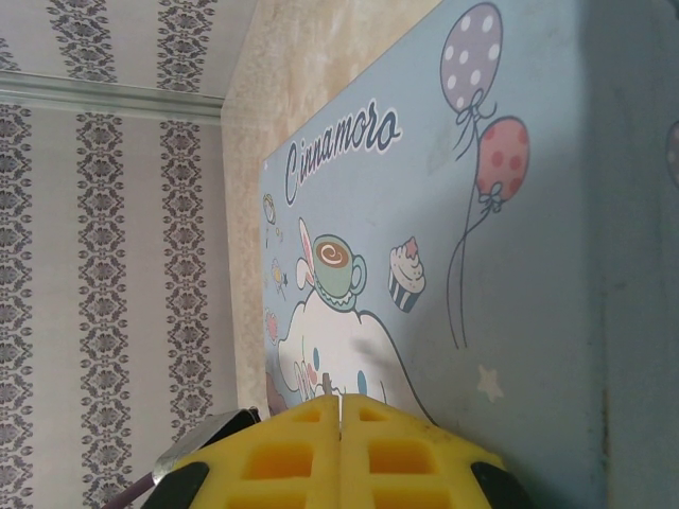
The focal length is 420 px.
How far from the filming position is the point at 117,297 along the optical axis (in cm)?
70.2

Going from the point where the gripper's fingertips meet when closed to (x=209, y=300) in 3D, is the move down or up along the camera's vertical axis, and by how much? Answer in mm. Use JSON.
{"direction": "down", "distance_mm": 41}

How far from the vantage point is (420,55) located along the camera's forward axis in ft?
0.277

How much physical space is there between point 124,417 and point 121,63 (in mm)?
574

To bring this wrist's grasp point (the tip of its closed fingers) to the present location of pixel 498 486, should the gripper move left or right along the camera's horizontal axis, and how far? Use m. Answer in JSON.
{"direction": "right", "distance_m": 0.021}

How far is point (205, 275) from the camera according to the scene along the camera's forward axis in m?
0.766

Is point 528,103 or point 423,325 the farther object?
point 423,325

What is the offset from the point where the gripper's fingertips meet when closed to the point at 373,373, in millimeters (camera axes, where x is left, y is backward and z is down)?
(-8, -14, -6)

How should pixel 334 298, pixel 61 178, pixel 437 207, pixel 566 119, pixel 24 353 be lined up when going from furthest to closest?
pixel 61 178
pixel 24 353
pixel 334 298
pixel 437 207
pixel 566 119

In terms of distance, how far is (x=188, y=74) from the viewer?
2.317 feet

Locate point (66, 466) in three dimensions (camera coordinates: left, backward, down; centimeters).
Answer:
(42.4, -64.0, 32.1)

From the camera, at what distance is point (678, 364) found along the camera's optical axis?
0.205 feet

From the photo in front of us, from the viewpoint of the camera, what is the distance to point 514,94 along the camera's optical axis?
0.213 ft

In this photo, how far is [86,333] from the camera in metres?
0.675

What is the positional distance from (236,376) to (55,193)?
1.400ft

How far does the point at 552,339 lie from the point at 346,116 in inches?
3.09

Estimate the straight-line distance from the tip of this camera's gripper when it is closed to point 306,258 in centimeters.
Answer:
6.2

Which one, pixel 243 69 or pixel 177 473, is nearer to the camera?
pixel 177 473

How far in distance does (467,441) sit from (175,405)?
2.451ft

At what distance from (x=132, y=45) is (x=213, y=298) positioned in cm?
42.7

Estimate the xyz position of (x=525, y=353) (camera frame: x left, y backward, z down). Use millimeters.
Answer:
(-29, -65, 15)

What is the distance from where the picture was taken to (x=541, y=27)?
0.197ft

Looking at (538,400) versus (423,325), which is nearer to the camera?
(538,400)

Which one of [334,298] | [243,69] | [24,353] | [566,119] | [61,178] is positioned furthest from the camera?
[61,178]

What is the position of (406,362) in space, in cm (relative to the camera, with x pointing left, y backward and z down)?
(-1.5, -9.4, 2.3)

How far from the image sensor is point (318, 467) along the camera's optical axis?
63mm

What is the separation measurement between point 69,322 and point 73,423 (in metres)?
0.158
